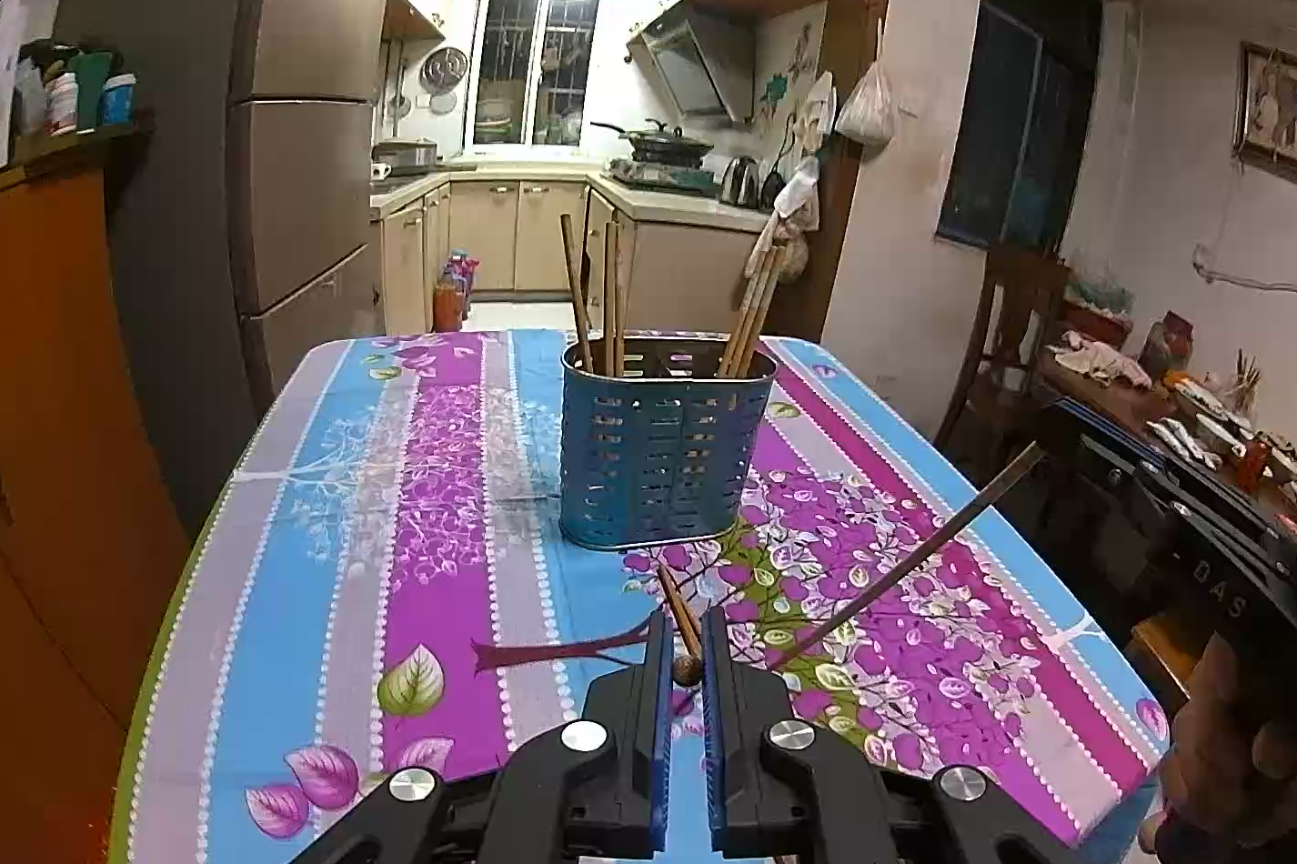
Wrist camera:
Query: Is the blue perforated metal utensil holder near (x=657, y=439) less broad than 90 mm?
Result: no
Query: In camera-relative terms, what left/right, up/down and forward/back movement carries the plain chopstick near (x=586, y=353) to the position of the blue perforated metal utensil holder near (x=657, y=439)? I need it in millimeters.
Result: 51 right / 62 down / 5 back
